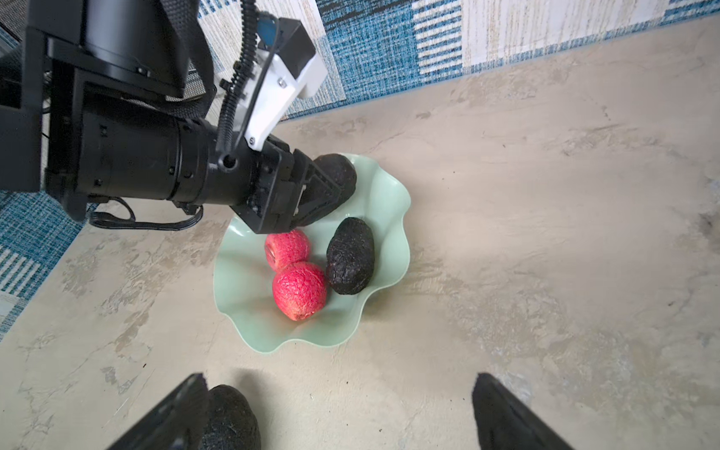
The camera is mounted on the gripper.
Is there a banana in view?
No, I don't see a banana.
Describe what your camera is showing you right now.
A black robot arm is reaching into a wavy-edged pale green bowl holding red fruits and dark avocados, with another dark avocado on the beige surface near my gripper.
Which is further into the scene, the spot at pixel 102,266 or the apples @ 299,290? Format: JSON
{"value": "spot at pixel 102,266"}
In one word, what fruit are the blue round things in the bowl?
Red
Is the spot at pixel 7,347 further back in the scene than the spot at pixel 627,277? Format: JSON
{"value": true}
